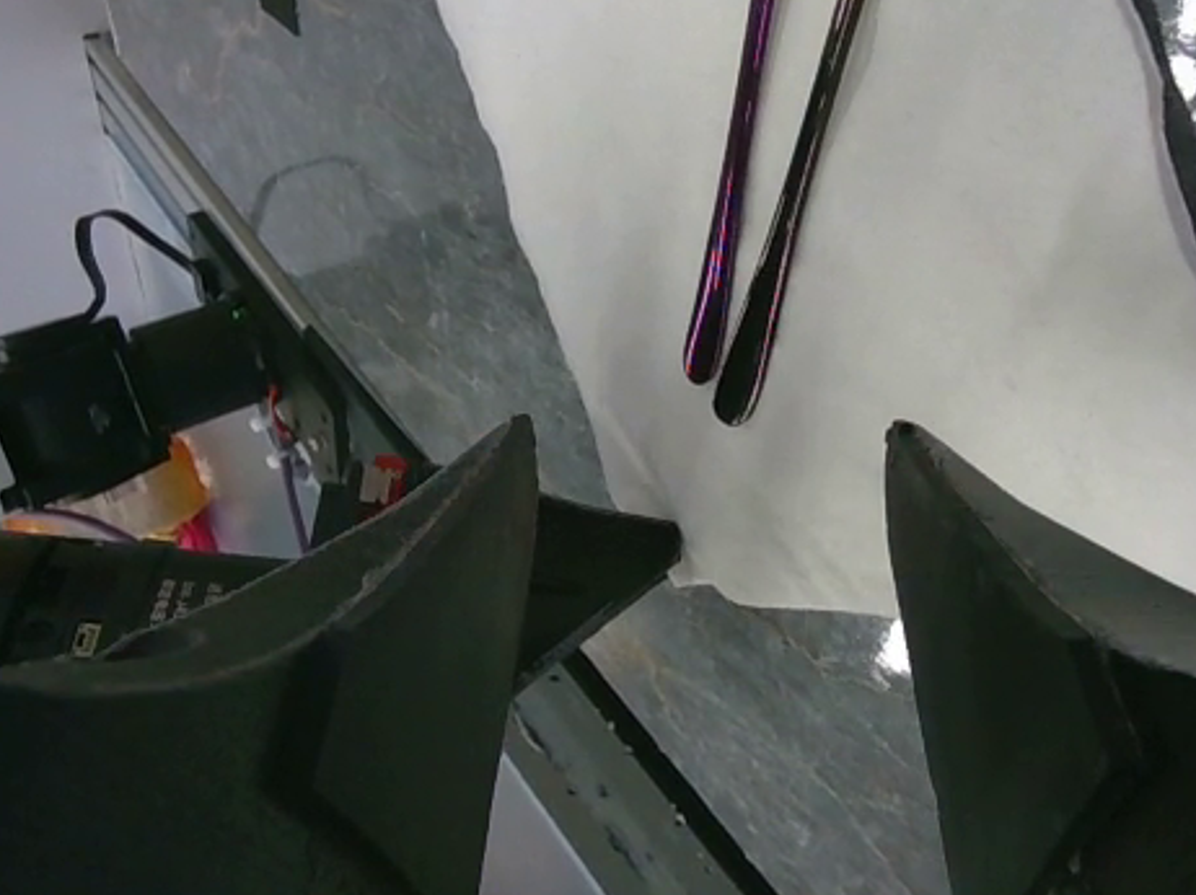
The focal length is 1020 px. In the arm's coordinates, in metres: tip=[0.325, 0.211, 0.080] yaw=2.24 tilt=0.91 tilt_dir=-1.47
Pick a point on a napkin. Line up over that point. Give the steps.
Napkin: at (1000, 288)
Spot straight below the gripper: (976, 317)
Offset right in the picture ≈ 0.004 m
Offset up in the picture ≈ 0.007 m
Picture right, in the arm's axes = (cos(yaw), sin(yaw)) = (cos(2.24), sin(2.24)) = (-0.620, 0.784)
Picture up, in the arm's axes = (-sin(yaw), cos(yaw)) = (-0.784, -0.620)
Move = offset right × picture right + offset up × picture up = 0.004 × (-0.620, 0.784) + 0.007 × (-0.784, -0.620) = (-0.008, -0.001) m
Target = tip + move = (0.325, 0.211) + (-0.008, -0.001) = (0.317, 0.210) m
Length of the move = √((-0.008)² + (-0.001)²) = 0.008 m
Already lined up (within 0.02 m)? 0.008 < 0.02, so yes
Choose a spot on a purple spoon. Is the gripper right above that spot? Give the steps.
Purple spoon: at (723, 236)
Spot straight below the gripper: (976, 317)
Offset right in the picture ≈ -0.067 m
Offset up in the picture ≈ -0.001 m
Picture right, in the arm's axes = (cos(yaw), sin(yaw)) = (cos(2.24), sin(2.24)) = (-0.620, 0.784)
Picture up, in the arm's axes = (-sin(yaw), cos(yaw)) = (-0.784, -0.620)
Move = offset right × picture right + offset up × picture up = -0.067 × (-0.620, 0.784) + (-0.001) × (-0.784, -0.620) = (0.042, -0.052) m
Target = tip + move = (0.325, 0.211) + (0.042, -0.052) = (0.367, 0.159) m
Length of the move = √(0.042² + (-0.052)²) = 0.067 m
Lined up (within 0.02 m)? 0.067 ≥ 0.02, so no
